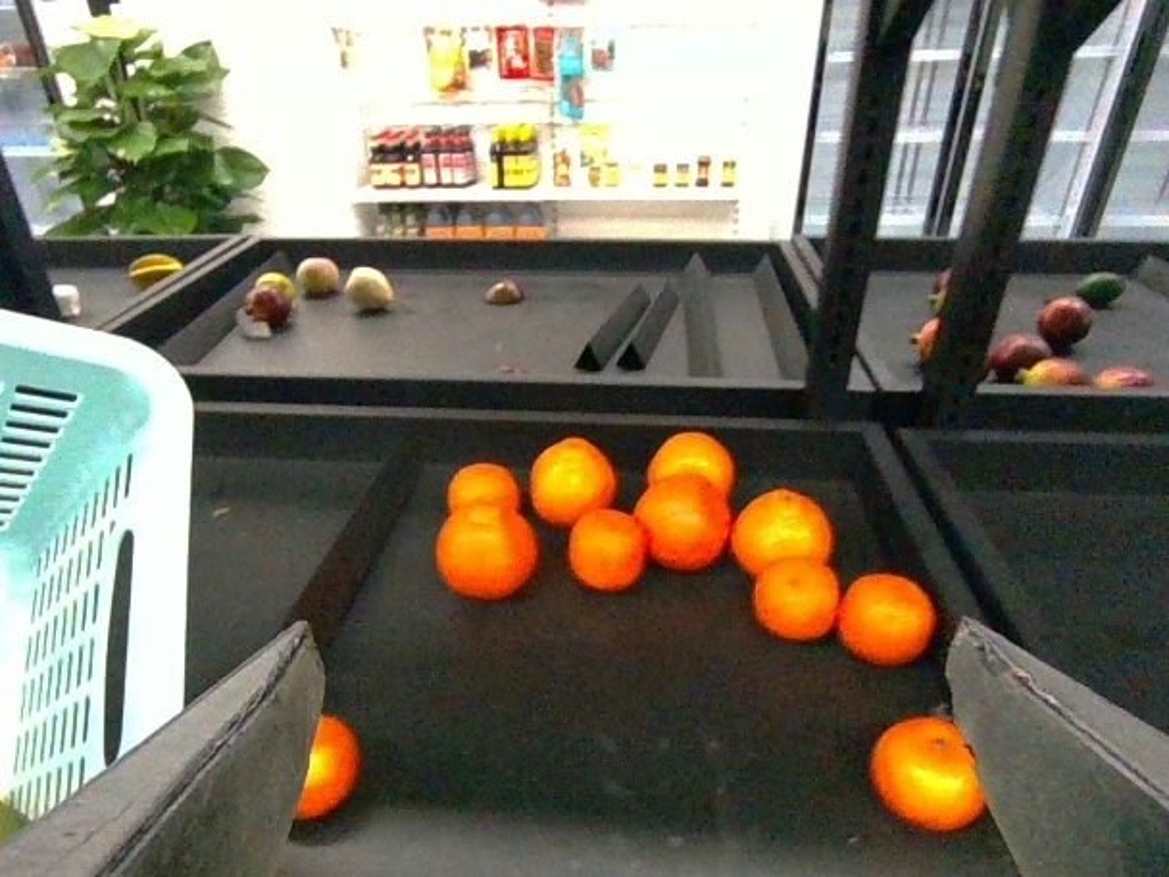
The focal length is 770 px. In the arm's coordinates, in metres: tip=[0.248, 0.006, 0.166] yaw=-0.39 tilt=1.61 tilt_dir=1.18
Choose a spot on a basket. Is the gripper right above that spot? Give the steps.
Basket: at (64, 422)
Going straight down, the gripper lands: below the image
Error right in the image ≈ -0.244 m
Error up in the image ≈ 0.251 m
Image right, in the arm's axes = (cos(yaw), sin(yaw)) = (cos(-0.39), sin(-0.39)) = (0.925, -0.380)
Image up, in the arm's axes = (-sin(yaw), cos(yaw)) = (0.380, 0.925)
Move = error right * image right + error up * image up = -0.244 * (0.925, -0.380) + 0.251 * (0.380, 0.925) = (-0.130, 0.325) m
Target = tip + move = (0.248, 0.006) + (-0.130, 0.325) = (0.118, 0.331) m
Distance to move = sqrt((-0.130)^2 + 0.325^2) = 0.350 m
Lined up (within 0.02 m)? 0.350 >= 0.02, so no
